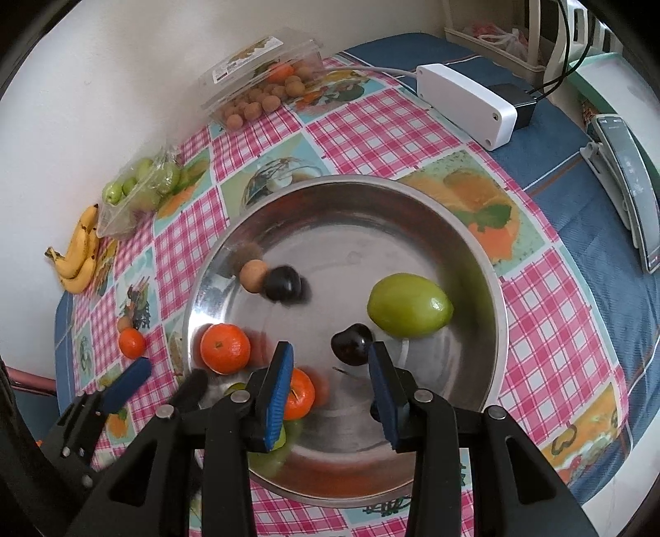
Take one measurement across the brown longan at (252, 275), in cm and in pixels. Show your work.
Real size ~ 2.7 cm
Edges: (246, 290), (259, 259)
Size in pixels = sqrt((259 - 246)**2 + (290 - 259)**2) = 34 px
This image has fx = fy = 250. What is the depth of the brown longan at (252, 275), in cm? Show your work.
Distance from the camera = focal length * real size / size in pixels = 250 * 2.7 / 34 = 19.9 cm
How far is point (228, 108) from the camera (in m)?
0.251
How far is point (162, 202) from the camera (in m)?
0.307
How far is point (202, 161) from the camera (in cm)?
30.9
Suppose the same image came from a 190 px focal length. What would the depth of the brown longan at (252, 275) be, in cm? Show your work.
Distance from the camera = focal length * real size / size in pixels = 190 * 2.7 / 34 = 15.1 cm
